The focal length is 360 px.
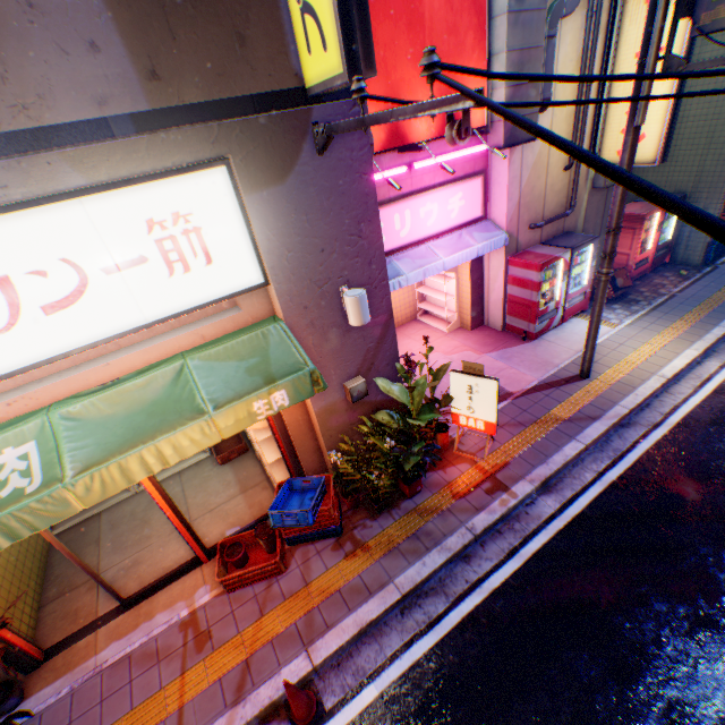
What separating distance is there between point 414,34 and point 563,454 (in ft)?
23.8

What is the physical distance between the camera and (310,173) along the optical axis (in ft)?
13.2

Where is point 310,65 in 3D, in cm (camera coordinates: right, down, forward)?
(-49, -281, 343)

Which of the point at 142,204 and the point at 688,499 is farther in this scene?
the point at 688,499

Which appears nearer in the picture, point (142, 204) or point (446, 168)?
point (142, 204)

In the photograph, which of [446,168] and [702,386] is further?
[702,386]

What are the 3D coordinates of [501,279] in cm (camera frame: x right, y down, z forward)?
(357, -214, 932)

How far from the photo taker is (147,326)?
3854 mm

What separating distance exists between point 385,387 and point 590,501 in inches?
149

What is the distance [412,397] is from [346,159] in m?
3.52

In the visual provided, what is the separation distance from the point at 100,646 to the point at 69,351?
444cm

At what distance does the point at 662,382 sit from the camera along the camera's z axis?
744cm

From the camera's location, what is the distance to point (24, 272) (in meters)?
3.17

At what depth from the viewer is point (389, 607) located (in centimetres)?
492

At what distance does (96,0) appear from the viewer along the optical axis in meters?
2.71

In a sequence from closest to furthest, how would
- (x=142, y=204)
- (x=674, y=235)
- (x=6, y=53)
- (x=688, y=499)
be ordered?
(x=6, y=53)
(x=142, y=204)
(x=688, y=499)
(x=674, y=235)

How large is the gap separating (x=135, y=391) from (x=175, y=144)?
2486 millimetres

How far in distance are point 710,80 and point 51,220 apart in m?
14.7

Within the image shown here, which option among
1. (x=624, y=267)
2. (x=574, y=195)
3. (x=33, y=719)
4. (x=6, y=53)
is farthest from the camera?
(x=624, y=267)

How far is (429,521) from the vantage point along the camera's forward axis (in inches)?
228

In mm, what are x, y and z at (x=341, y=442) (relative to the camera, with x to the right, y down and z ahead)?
(-341, 1299, 5898)

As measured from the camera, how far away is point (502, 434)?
702 cm

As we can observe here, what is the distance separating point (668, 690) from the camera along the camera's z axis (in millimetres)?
3930
